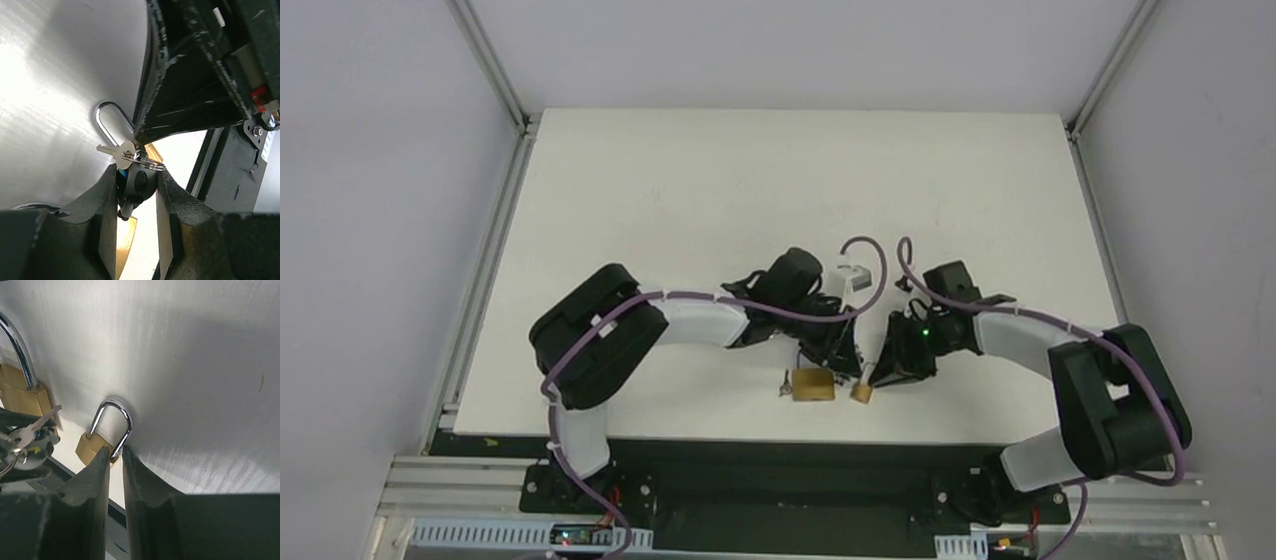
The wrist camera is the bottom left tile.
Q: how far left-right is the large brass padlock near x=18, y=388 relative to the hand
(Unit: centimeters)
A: left by 7.2 cm
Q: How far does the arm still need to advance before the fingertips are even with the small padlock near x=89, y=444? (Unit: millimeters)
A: 6 mm
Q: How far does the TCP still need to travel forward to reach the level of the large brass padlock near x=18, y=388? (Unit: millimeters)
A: 44 mm
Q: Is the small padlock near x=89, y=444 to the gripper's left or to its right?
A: left
